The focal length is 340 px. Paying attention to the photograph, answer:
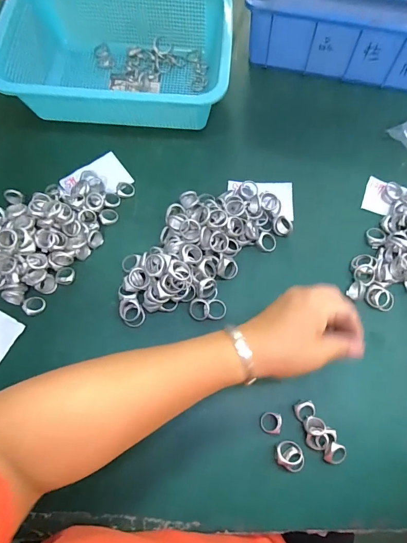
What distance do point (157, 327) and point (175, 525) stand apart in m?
0.185

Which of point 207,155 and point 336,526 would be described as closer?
point 336,526

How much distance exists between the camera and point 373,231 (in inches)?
15.49

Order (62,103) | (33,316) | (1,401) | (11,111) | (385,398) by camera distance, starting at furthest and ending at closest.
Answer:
(11,111) → (62,103) → (33,316) → (385,398) → (1,401)

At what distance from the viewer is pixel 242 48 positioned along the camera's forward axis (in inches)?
20.13

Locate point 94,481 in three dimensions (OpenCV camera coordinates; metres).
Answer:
(-0.102, 0.199, 0.314)

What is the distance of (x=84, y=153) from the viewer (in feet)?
1.487

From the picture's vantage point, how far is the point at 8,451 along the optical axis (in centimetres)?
20.4

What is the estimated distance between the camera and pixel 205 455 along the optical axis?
315mm

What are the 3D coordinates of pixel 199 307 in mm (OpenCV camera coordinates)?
(-3, 40, 364)

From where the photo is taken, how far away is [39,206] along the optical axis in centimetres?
38.3

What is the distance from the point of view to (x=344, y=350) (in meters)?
0.284

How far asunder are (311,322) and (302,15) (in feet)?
1.280

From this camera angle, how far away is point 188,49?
0.499m

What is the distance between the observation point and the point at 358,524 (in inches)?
11.17

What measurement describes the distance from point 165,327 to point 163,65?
14.35 inches

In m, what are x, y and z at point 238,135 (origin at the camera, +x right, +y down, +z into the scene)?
(0.050, -0.182, 0.470)

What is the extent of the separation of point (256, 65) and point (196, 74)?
0.087 m

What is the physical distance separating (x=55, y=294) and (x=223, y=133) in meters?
0.297

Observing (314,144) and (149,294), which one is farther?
(314,144)

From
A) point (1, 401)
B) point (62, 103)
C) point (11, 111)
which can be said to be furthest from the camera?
point (11, 111)
